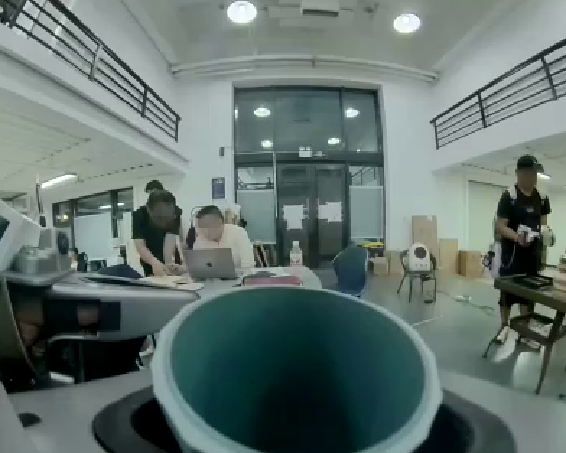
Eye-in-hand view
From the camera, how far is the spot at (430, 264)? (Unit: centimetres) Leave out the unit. 257.3
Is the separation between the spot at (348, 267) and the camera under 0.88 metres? no
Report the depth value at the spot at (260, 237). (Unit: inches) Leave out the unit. 193.3
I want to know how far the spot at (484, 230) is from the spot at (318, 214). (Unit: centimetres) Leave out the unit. 441.9
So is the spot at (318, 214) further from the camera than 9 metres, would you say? no
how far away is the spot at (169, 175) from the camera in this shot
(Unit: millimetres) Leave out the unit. 4725
